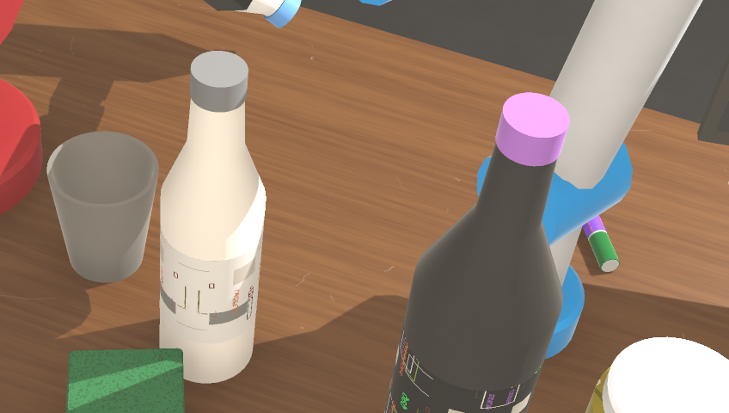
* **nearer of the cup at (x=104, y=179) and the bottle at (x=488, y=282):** bottle
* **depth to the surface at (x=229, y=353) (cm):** 80.3
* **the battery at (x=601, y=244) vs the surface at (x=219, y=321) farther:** battery at (x=601, y=244)
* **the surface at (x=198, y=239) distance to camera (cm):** 72.5
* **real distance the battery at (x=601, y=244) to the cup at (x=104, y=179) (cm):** 35.1
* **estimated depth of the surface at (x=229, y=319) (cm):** 77.9
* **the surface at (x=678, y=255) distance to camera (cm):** 94.7
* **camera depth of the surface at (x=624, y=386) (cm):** 67.0
